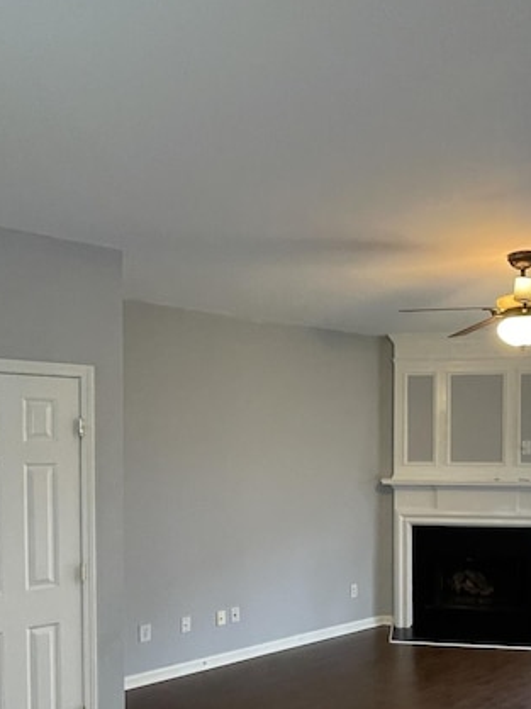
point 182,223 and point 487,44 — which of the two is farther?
point 182,223

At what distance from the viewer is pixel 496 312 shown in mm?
3110

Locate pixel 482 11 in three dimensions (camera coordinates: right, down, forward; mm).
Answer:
(514, -779, 1575)

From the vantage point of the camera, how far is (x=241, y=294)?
444 centimetres

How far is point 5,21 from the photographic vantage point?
173 centimetres

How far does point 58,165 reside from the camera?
254cm

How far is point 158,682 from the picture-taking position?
4402mm

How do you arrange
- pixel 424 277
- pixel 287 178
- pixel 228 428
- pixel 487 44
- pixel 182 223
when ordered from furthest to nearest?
pixel 228 428
pixel 424 277
pixel 182 223
pixel 287 178
pixel 487 44

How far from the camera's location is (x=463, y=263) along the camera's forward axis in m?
3.52

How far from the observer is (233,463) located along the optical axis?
503 cm

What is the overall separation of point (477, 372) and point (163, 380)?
9.29ft

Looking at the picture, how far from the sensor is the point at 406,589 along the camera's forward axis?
558 cm

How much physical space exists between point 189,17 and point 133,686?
4192mm

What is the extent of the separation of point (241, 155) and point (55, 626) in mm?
2372

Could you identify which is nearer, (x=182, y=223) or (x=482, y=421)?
(x=182, y=223)

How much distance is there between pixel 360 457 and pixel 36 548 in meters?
3.34

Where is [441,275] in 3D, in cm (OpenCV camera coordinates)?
(106, -44, 380)

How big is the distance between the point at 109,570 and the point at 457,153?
256cm

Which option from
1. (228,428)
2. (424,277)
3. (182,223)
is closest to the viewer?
(182,223)

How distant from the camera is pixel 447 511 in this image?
219 inches

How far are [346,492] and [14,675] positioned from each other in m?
3.34

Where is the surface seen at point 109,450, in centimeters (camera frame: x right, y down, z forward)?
(-80, 53, 336)

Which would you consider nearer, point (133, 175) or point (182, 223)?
point (133, 175)
